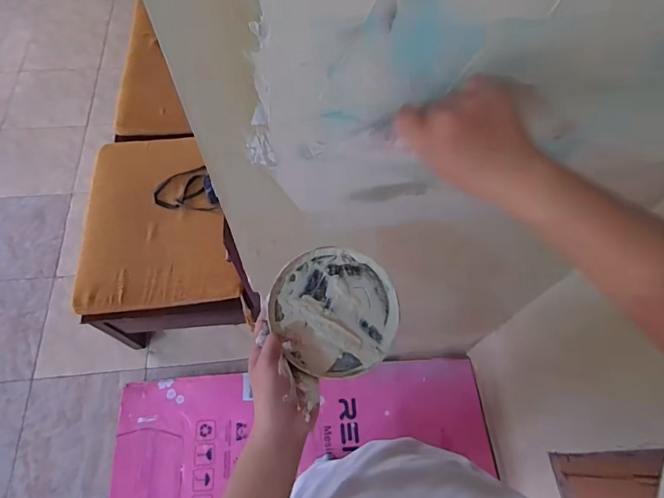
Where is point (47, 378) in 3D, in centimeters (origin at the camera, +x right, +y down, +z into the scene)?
(-99.2, 45.0, 144.3)

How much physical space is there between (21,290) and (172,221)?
0.763m

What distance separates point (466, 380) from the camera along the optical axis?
4.739 feet

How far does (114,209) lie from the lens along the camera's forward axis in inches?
51.79

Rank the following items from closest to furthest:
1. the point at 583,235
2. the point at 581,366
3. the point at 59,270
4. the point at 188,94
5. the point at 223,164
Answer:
the point at 583,235
the point at 188,94
the point at 223,164
the point at 581,366
the point at 59,270

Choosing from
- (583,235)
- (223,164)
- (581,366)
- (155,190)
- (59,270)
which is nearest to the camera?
(583,235)

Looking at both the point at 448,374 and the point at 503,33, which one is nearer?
the point at 503,33

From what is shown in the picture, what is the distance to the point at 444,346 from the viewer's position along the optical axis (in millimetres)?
1434

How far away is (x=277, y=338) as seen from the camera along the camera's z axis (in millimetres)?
443

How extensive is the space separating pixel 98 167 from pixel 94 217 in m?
0.174

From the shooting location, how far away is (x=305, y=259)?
1.624 ft

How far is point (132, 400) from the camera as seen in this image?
4.582ft

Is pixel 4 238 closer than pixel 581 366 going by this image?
No

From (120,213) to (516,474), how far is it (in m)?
1.457

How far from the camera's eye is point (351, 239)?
0.671m

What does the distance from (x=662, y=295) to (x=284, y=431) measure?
344 mm

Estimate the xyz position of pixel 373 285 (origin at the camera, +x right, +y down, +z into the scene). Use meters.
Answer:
(0.050, 0.044, 0.502)

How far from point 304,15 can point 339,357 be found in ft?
1.138

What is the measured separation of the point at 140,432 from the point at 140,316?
425 mm

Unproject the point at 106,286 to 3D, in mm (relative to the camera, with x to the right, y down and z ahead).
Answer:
(-651, 109, 1192)

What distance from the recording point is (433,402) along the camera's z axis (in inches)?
56.25

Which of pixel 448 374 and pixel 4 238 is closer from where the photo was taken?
pixel 448 374

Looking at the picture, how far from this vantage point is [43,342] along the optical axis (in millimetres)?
1474
